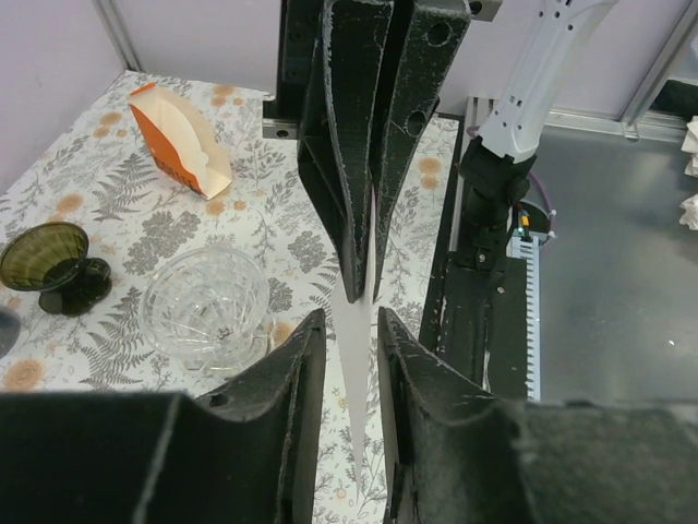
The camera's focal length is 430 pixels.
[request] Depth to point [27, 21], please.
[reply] 69.9 cm.
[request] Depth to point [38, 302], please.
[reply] 57.0 cm.
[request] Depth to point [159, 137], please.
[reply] 63.6 cm.
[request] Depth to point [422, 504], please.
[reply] 6.3 cm.
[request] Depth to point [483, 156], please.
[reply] 54.2 cm.
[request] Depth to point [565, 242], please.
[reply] 63.4 cm.
